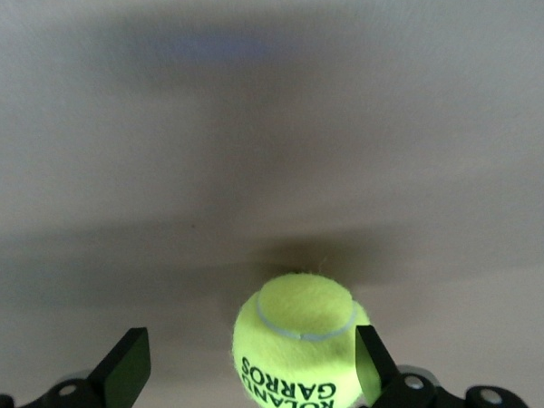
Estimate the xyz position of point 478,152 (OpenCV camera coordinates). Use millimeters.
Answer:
(92, -23, 155)

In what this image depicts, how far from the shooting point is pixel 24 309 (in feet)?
0.734

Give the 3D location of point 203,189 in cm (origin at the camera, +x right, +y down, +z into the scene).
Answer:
(-3.4, -0.7, 17.3)

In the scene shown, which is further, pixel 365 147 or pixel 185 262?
pixel 185 262

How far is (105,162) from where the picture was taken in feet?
0.551

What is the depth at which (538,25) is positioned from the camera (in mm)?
130

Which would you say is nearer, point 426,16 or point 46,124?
point 426,16

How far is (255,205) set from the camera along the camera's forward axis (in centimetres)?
17.6

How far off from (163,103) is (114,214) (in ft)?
0.220

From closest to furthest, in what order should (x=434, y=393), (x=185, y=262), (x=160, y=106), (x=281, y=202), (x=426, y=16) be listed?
(x=434, y=393) < (x=426, y=16) < (x=160, y=106) < (x=281, y=202) < (x=185, y=262)

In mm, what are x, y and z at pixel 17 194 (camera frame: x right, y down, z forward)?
(-130, -5, 179)

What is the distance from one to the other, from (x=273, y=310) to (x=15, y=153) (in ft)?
0.472

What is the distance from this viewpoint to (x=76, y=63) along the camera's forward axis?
0.479ft

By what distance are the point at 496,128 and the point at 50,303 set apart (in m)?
0.264

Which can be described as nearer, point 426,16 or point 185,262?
point 426,16

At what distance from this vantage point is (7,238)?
19.5cm

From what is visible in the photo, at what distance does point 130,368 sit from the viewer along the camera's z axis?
0.130m

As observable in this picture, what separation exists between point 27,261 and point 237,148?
14.5cm

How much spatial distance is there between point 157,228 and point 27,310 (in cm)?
11.7

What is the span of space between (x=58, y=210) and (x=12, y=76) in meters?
0.067

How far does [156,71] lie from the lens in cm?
14.6

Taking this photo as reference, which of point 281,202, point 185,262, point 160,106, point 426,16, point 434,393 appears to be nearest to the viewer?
point 434,393

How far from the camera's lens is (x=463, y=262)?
18.5cm
